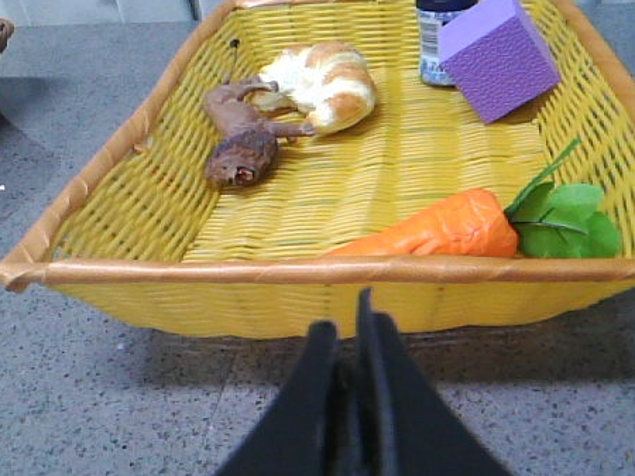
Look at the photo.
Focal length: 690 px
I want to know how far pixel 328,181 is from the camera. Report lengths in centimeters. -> Its depth is about 45.1 centimeters.
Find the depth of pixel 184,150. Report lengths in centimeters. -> It's about 44.5 centimeters away.
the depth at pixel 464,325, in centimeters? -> 34.8 centimeters or so.
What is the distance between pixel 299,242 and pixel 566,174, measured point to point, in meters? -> Close to 0.160 meters.
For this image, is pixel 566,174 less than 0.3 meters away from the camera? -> no
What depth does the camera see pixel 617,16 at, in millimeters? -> Roughly 654 millimeters from the viewpoint.
